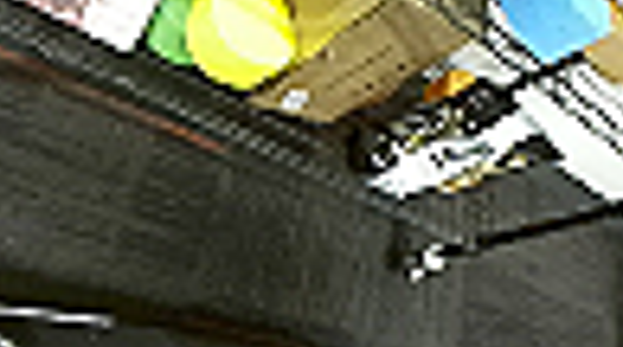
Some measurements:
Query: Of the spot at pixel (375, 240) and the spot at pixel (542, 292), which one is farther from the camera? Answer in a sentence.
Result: The spot at pixel (542, 292) is more distant.
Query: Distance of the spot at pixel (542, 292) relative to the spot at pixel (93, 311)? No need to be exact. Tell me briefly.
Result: approx 1.11 m
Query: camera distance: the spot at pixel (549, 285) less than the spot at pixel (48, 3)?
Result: Nope.
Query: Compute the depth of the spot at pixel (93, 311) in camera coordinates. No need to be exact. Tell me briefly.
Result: 0.83 m or so.
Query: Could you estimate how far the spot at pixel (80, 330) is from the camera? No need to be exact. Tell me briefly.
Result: 0.56 m or so.
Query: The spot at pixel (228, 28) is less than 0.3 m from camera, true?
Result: Nope.
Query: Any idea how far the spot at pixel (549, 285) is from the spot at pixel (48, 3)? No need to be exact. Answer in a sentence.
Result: It comes to 1.32 m.
